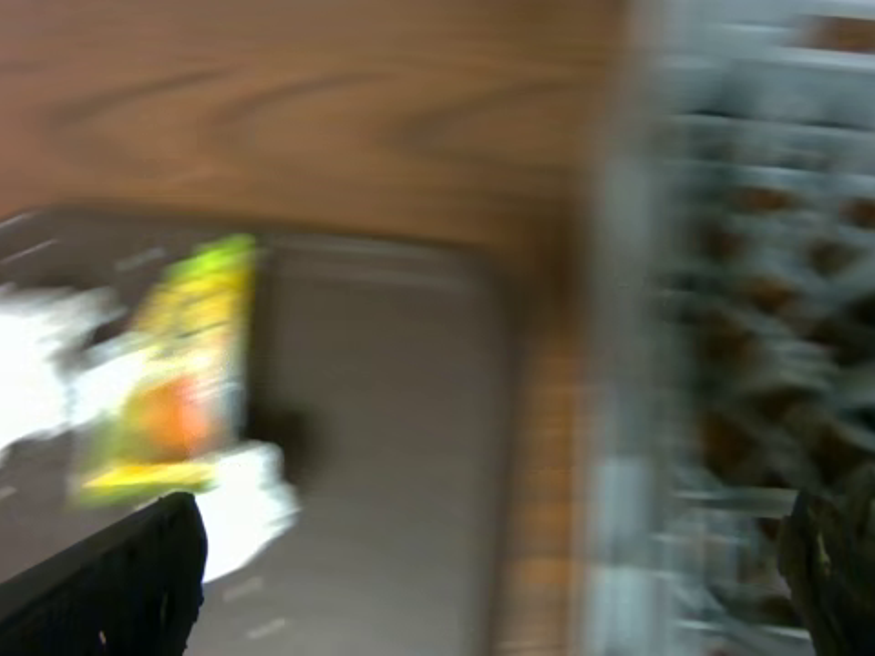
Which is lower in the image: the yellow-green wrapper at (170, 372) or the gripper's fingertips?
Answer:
the gripper's fingertips
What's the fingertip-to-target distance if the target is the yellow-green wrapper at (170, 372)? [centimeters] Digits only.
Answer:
22.8
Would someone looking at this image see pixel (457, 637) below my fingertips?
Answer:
yes
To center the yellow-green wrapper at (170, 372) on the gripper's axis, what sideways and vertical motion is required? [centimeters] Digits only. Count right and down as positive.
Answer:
(-14.5, 6.1)
